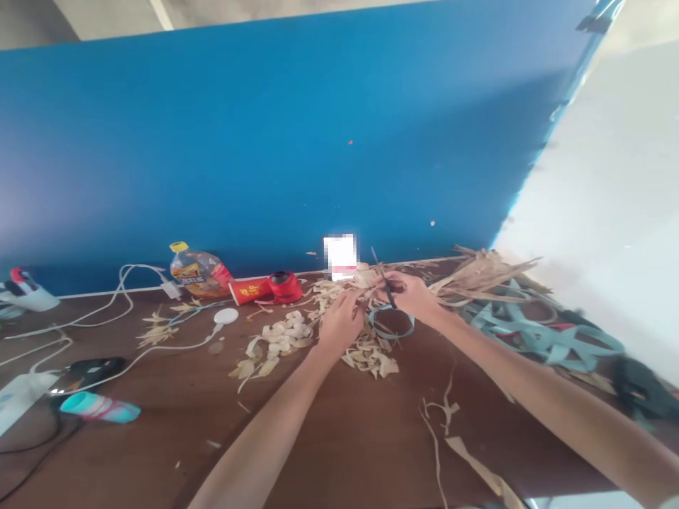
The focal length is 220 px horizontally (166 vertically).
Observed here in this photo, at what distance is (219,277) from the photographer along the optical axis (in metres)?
0.527

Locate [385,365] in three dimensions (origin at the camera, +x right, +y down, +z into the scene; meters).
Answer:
(0.075, 0.242, 0.367)

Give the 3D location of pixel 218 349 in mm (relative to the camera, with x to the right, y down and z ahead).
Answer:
(-238, 247, 425)

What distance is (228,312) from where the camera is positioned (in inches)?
19.55

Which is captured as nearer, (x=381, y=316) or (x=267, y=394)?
(x=267, y=394)

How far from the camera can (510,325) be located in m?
0.405

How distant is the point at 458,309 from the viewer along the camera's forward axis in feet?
1.498

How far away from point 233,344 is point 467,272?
19.82 inches

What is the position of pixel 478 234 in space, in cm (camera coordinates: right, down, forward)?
(35.6, -6.6, 57.8)

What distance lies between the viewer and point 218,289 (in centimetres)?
54.4

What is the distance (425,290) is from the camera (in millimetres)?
366

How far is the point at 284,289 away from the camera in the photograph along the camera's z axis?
0.495 metres

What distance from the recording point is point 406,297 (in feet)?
1.193

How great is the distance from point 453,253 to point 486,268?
5.84 inches

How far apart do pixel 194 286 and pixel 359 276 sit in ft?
1.311

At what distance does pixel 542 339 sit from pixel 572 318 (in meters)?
0.098

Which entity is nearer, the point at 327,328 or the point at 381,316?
the point at 327,328

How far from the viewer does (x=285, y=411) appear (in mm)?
293

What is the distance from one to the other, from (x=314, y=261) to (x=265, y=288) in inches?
6.08

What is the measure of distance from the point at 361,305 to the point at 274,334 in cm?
19.0
